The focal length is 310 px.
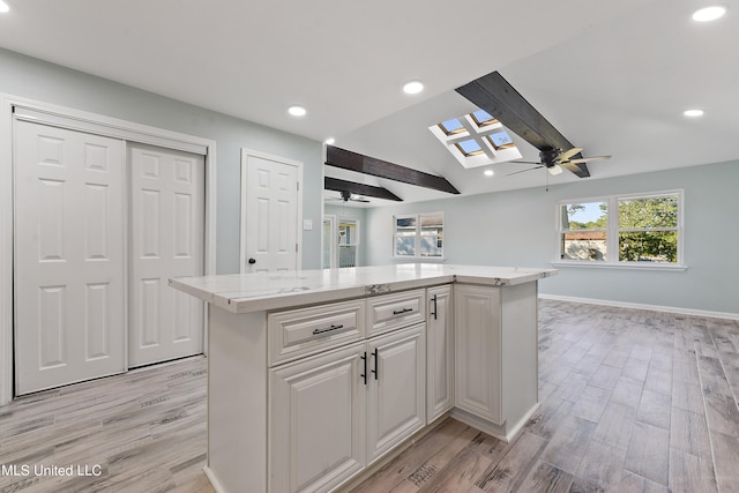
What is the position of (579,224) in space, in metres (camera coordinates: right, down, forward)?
(3.96, -0.41, 5.82)

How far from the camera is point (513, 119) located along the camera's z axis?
11.2ft

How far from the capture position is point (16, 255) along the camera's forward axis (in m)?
2.05

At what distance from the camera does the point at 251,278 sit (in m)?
1.50

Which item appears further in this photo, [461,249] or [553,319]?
[461,249]

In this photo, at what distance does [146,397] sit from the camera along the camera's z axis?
2098 mm

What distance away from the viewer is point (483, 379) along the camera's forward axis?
170cm

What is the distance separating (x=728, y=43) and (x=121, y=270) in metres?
4.99

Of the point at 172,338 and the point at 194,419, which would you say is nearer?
the point at 194,419

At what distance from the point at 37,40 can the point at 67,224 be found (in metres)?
1.17

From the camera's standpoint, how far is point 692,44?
2.43 m

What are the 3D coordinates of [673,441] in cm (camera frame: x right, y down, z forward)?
(163, 105, 165)

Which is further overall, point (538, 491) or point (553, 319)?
point (553, 319)

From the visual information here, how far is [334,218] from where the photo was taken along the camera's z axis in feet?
29.5

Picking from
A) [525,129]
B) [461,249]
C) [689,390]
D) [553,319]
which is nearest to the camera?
[689,390]

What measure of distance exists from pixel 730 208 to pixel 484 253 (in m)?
3.74

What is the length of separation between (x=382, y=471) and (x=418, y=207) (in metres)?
7.39

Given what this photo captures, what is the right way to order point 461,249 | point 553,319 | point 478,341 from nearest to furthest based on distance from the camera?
point 478,341 < point 553,319 < point 461,249

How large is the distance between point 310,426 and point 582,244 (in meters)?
6.34

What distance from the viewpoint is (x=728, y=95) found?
2.98m

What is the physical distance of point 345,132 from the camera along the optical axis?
338 centimetres

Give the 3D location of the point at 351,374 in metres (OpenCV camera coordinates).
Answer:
(-0.07, 0.52, 1.26)

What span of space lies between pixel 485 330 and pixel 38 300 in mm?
2953
